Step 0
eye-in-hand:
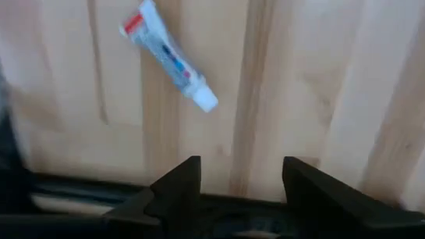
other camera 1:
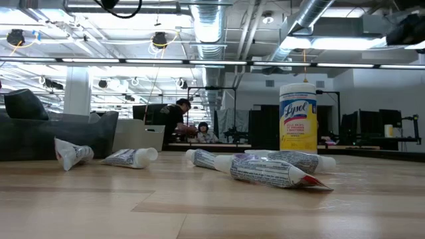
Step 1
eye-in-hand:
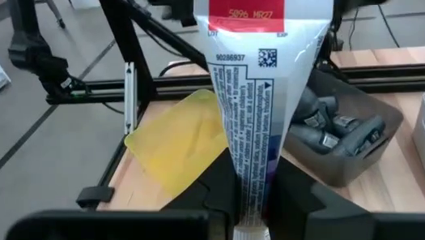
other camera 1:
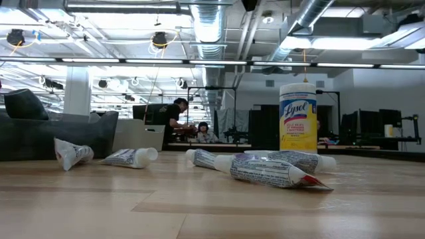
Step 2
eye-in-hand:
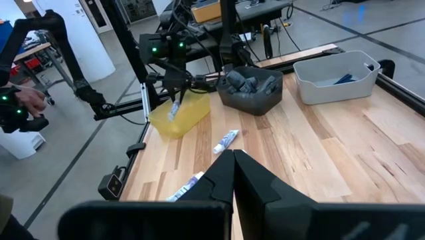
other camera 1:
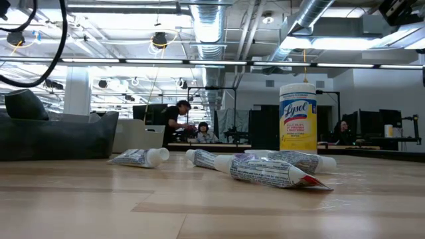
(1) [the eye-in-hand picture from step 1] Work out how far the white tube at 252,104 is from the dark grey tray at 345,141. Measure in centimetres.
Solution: 35.2 cm
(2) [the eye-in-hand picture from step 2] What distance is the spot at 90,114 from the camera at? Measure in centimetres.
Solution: 330.3 cm
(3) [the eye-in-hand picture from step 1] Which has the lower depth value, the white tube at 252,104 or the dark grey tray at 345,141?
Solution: The white tube
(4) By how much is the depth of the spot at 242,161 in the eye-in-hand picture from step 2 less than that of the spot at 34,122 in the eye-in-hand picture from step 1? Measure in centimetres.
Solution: 213.9 cm
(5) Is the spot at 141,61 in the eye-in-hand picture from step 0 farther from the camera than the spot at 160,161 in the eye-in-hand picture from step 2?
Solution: No
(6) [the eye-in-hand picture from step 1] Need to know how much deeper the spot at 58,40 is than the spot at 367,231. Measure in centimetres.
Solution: 331.1 cm
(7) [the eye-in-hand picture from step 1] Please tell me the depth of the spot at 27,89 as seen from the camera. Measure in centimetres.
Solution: 265.9 cm
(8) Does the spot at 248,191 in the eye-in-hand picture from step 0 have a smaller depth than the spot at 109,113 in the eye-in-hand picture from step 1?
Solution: Yes
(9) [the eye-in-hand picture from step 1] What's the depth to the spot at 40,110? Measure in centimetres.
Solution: 233.9 cm
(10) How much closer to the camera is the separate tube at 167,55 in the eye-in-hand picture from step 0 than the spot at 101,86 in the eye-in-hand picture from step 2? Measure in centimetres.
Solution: 389.0 cm
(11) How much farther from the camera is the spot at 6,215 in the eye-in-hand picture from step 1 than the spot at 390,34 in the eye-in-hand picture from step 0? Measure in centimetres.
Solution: 137.1 cm
